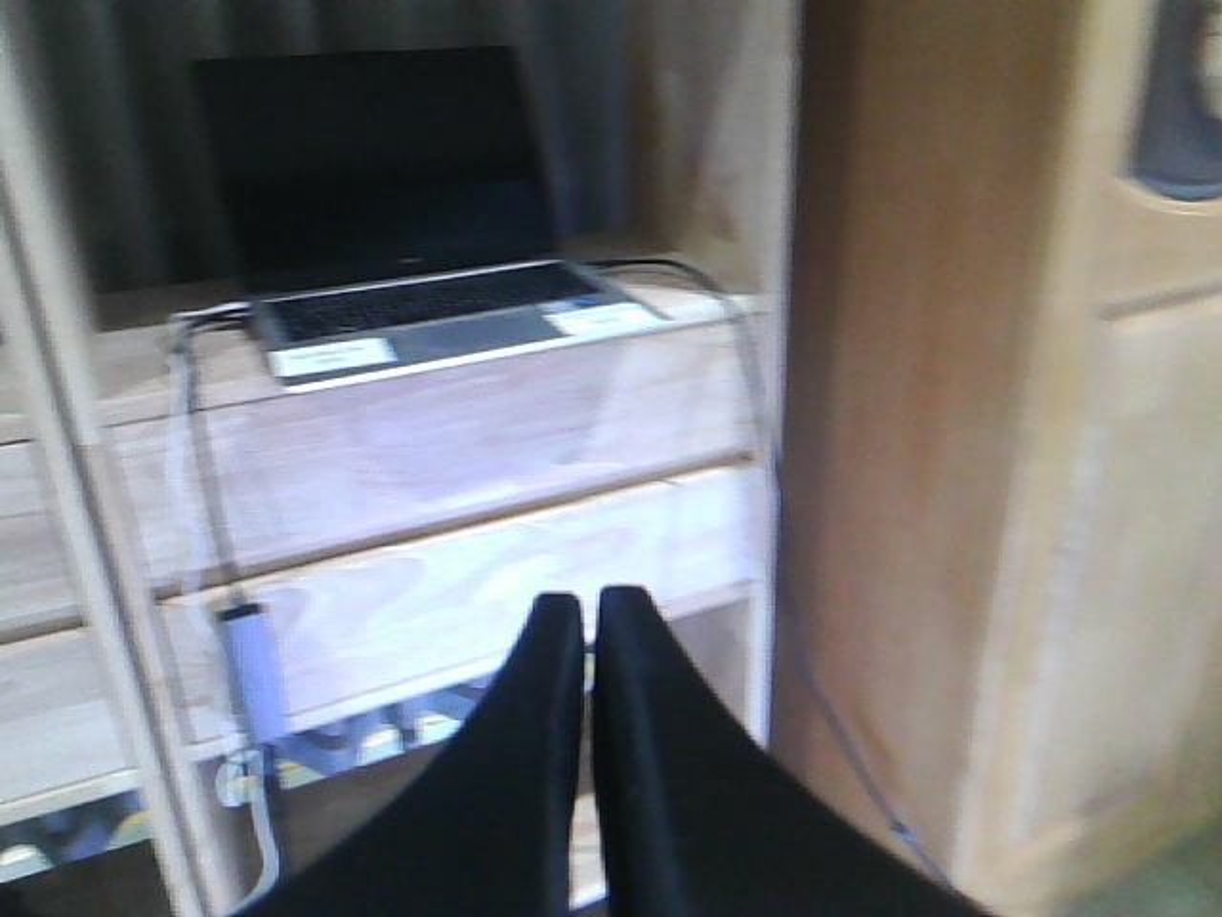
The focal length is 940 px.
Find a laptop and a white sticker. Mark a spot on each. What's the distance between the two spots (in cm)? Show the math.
Laptop: pixel (384, 182), depth ≈ 89.3 cm
White sticker: pixel (371, 352), depth ≈ 72.0 cm
Difference across the image ≈ 17.5 cm
Depth difference = 89.3 - 72.0 = 17.3 cm
Straight-line distance = √(difference across the image² + depth difference²) = √(17.5² + 17.3²) = 24.6 cm
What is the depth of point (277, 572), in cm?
77.0
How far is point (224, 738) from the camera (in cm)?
80.2
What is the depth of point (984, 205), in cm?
78.5
